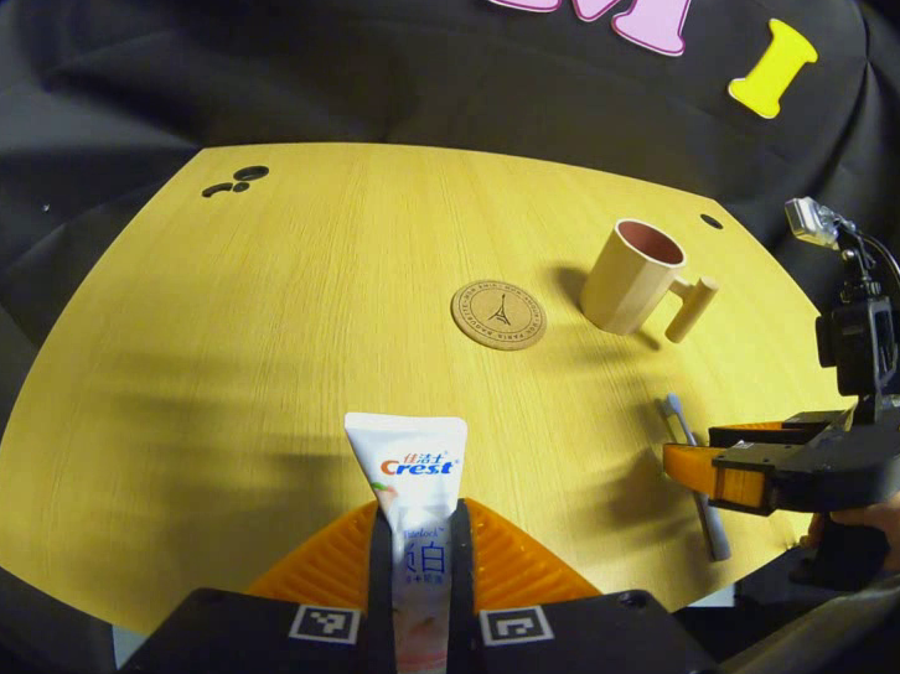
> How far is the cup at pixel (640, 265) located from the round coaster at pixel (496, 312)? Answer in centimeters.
About 14.5 cm apart.
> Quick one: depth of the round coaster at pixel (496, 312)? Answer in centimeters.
Somewhere near 37.3 cm.
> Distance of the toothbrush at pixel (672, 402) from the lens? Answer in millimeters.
Depth: 311 mm.
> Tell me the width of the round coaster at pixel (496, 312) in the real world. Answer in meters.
I'd estimate 0.094 m.
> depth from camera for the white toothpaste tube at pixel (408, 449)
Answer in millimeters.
117 mm.
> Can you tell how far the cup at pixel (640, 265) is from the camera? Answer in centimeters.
I'd say 31.3 cm.
